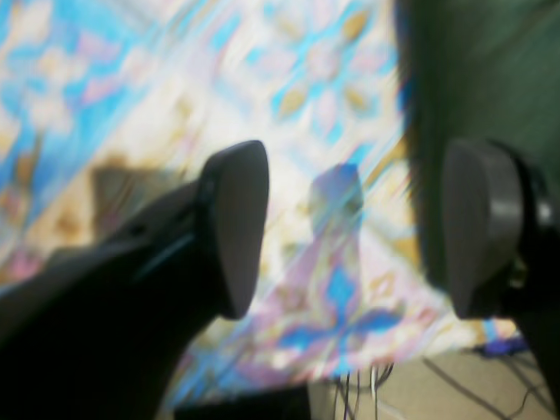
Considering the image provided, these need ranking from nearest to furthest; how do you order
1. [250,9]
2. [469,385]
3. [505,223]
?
[505,223] < [250,9] < [469,385]

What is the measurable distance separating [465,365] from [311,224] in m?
1.242

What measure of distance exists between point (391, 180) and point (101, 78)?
0.424 feet

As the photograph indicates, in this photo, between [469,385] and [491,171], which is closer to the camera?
[491,171]

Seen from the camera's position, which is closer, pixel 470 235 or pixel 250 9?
pixel 470 235

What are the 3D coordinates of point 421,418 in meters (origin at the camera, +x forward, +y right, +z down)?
(1.236, 0.429, 0.637)

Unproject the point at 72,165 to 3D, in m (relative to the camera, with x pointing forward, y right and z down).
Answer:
(0.186, -0.080, -0.018)

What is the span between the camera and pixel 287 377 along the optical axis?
0.212m

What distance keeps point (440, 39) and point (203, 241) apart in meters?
0.138

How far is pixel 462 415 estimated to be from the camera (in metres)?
1.247

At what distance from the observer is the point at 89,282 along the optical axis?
72mm

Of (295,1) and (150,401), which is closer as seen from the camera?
(150,401)

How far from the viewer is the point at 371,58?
0.186 m

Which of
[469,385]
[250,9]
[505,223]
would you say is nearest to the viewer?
[505,223]

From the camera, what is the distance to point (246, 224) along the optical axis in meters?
0.105

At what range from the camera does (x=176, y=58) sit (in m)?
0.180

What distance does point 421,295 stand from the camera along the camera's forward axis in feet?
0.694

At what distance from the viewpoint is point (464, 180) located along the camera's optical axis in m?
0.091

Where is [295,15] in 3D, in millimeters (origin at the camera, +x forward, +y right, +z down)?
(179, 7, -84)

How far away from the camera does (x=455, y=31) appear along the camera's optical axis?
0.528 ft

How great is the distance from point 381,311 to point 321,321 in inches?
1.24

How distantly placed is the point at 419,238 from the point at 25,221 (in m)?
0.170

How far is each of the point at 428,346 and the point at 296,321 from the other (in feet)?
0.246
